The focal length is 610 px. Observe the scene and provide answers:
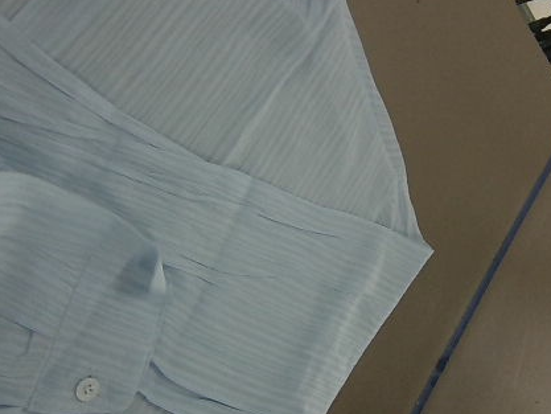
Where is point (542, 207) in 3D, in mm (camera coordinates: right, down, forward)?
(245, 0, 558)

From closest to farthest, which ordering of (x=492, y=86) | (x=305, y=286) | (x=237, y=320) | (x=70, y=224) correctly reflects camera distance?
(x=70, y=224) → (x=237, y=320) → (x=305, y=286) → (x=492, y=86)

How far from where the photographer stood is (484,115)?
0.500m

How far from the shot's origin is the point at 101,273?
328 millimetres

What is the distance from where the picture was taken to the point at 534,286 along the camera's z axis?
56.5 cm

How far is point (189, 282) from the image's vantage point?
359 mm

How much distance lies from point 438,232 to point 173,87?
0.806 feet

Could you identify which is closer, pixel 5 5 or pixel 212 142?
pixel 5 5

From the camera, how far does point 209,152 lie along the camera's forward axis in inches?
14.22

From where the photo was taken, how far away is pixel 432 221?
0.478 m

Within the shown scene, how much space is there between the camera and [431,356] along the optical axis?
1.616ft

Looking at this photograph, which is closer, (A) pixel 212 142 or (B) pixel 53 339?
(B) pixel 53 339

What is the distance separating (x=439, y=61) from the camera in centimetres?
46.3

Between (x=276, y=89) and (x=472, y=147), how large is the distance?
7.71 inches

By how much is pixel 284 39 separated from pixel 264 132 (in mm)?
59

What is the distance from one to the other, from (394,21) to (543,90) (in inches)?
7.48

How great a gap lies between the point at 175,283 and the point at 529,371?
0.387 meters

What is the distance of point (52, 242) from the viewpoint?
12.31 inches

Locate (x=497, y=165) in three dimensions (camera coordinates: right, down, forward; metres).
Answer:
(0.188, -0.035, 0.515)

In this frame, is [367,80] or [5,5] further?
[367,80]

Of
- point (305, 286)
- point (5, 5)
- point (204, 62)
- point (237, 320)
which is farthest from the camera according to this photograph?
point (305, 286)

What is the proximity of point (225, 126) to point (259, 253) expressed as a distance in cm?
8.2

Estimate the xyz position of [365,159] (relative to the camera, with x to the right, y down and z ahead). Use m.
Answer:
(0.063, -0.033, 0.429)
